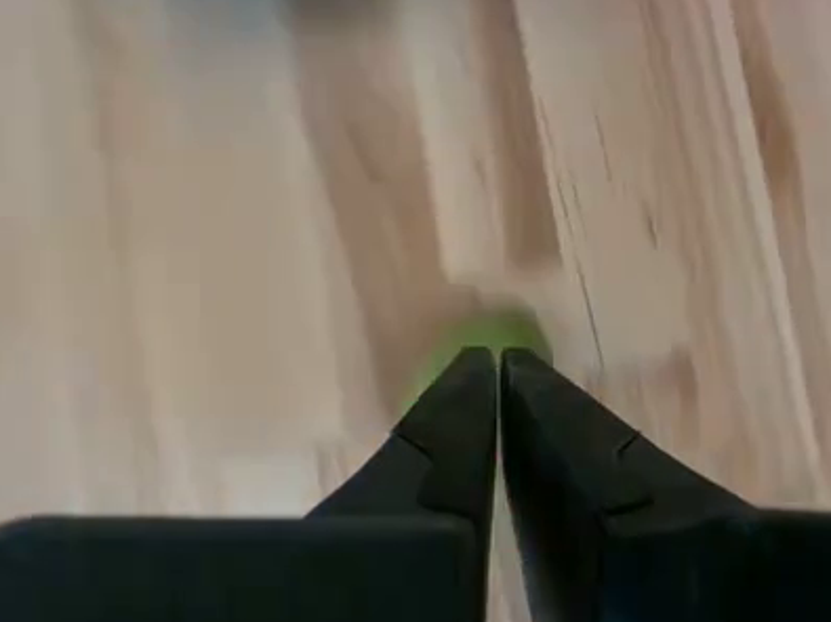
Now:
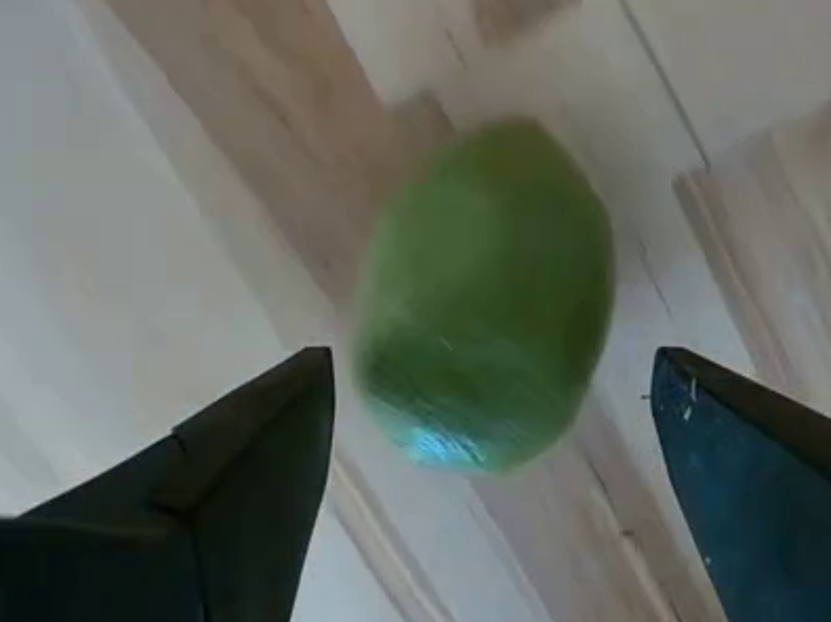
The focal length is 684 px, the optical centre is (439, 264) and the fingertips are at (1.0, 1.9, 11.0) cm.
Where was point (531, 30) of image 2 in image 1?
[534, 273]
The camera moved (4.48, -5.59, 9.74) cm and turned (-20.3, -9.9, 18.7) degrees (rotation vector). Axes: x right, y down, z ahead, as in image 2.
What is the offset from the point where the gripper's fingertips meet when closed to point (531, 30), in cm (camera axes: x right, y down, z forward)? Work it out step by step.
In image 1: (534, 273)
Lens distortion: small
Corrected for the turn = (534, 273) rotated by (20.3, 9.9, -18.7) degrees = (624, -36)
Parallax in x = 624 - 531 = 93 px
Pixels from centre = 624 - 439 = 185 px
Depth = (focal length * move right - pixels from centre * move ahead) / parallax = (684 * 4.48 - 185 * 9.74) / 93 = (3064.32 - 1801.9) / 93 = 1262.42 / 93 = 13.6 cm
Right of the camera = (x - centre x) * depth / focal length = (531 - 439) * 13.6 / 684 = 1.8 cm
Down from the camera = (y - centre y) * depth / focal length = (30 - 264) * 13.6 / 684 = -4.7 cm
From the fingertips = (right, down, depth) - fingertips = (1.8, -4.7, 13.6) - (1.0, 1.9, 11.0) = (0.8, -6.6, 2.6) cm
Between the fingers? no
